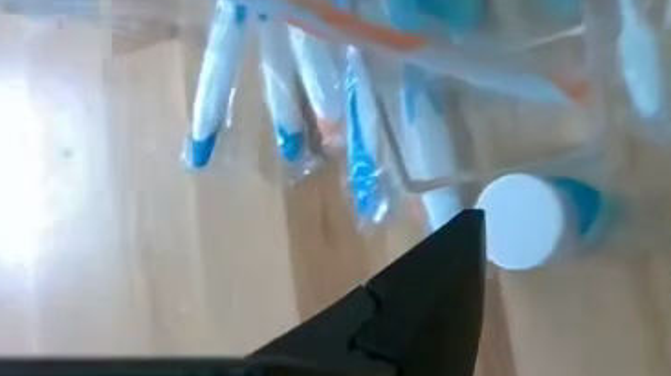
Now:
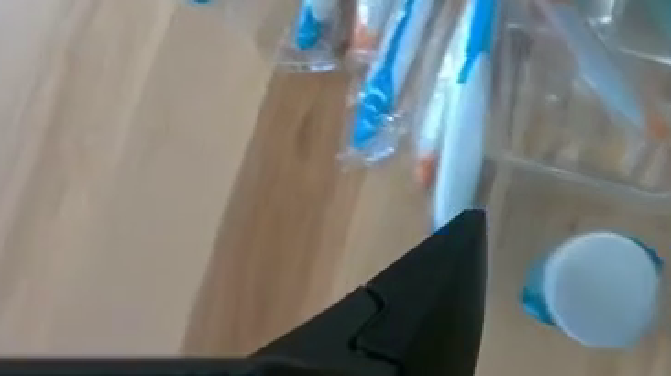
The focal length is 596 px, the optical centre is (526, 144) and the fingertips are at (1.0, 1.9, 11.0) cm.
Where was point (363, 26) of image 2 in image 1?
[323, 118]
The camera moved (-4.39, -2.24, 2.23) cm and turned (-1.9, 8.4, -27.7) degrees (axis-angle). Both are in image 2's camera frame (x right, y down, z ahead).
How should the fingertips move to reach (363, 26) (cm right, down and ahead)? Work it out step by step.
Same point in image 1: (323, 118)
Lens distortion: small
With the camera's turn undone = (323, 118) rotated by (1.9, -8.4, 27.7) degrees = (265, -22)
Disparity in x = 265 - 363 = -98 px
Pixels from centre = 265 - 526 = -261 px
Depth = (focal length * move right - pixels from centre * move ahead) / disparity = (596 * (-4.39) - (-261) * 2.23) / (-98) = (-2616.44 - (-582.03)) / (-98) = -2034.41 / (-98) = 20.8 cm
Right of the camera = (x - centre x) * depth / focal length = (363 - 526) * 20.8 / 596 = -5.7 cm
Down from the camera = (y - centre y) * depth / focal length = (26 - 144) * 20.8 / 596 = -4.1 cm
Offset = (right, down, depth) - fingertips = (-5.7, -4.1, 20.8) - (1.0, 1.9, 11.0) = (-6.7, -6.0, 9.8) cm
If I closed now, would that point be between the fingertips? no
